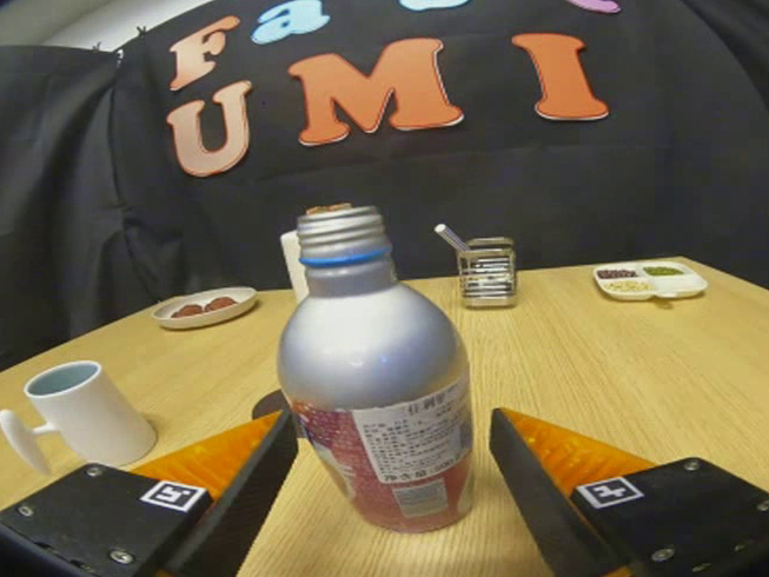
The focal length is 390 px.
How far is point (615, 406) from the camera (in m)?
0.234
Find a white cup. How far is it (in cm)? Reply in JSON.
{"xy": [85, 415], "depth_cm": 20.2}
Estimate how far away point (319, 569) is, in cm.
13.8
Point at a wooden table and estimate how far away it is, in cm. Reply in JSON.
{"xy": [678, 388], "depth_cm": 23.1}
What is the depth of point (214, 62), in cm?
80.4
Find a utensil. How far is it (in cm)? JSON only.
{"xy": [488, 271], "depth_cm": 51.8}
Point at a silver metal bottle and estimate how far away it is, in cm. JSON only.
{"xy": [378, 377], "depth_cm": 11.6}
